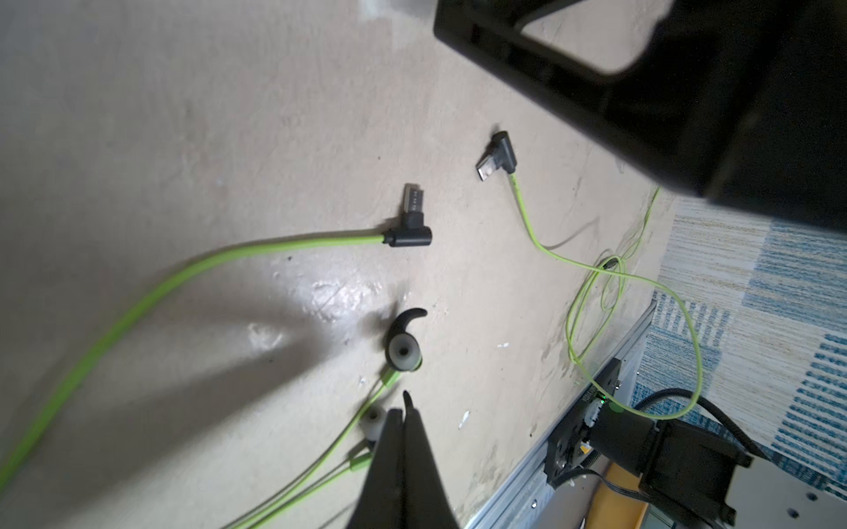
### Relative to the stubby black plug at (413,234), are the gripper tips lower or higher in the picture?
lower

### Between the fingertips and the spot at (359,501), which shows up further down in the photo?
the spot at (359,501)

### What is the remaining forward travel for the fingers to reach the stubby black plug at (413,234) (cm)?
4.0 cm

